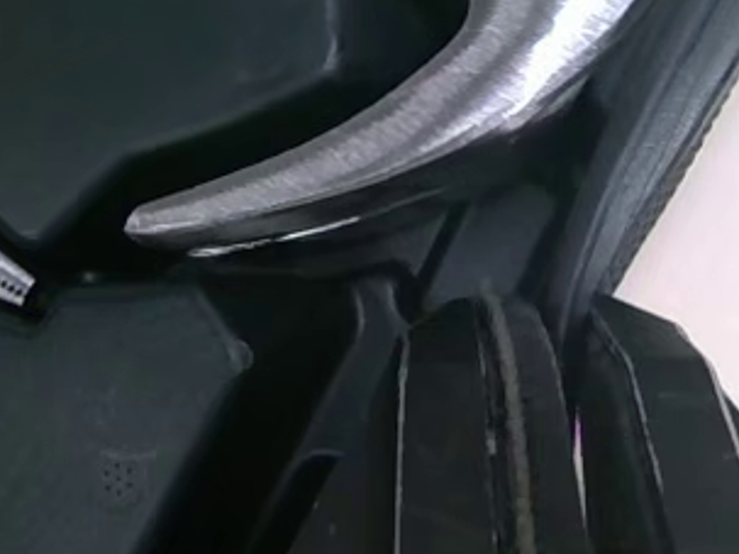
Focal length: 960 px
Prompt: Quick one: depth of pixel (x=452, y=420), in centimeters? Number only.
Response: 7

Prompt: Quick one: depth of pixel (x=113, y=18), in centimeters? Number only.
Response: 11

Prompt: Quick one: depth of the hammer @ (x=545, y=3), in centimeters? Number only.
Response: 9

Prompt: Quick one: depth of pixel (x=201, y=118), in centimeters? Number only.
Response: 10

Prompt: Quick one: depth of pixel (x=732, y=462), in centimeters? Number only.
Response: 7

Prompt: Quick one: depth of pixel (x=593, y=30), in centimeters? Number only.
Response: 9

